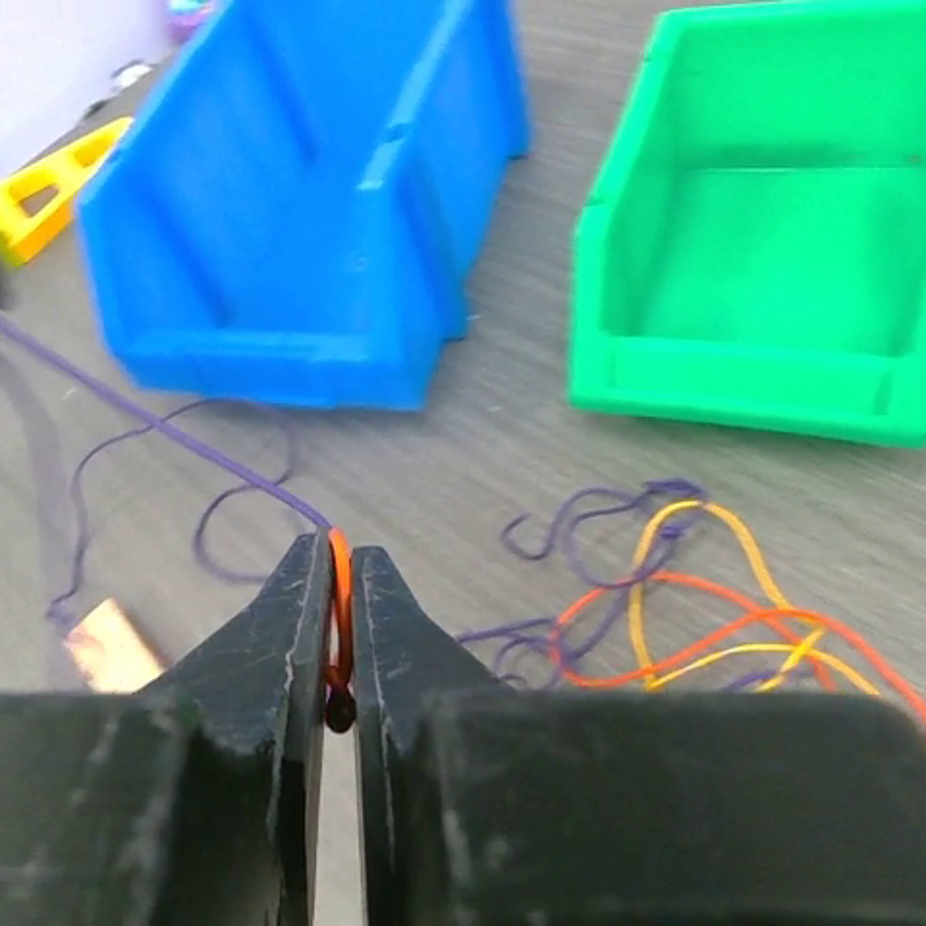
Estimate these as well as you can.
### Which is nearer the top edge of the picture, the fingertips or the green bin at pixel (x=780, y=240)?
the green bin at pixel (x=780, y=240)

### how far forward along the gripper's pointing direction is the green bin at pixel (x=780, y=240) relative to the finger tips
~23.0 cm

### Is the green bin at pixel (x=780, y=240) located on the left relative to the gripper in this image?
no

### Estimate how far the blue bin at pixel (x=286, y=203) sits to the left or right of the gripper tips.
3.9 cm to the left

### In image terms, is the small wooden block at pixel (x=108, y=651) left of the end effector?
yes

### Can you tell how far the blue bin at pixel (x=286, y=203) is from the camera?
~49.2 cm

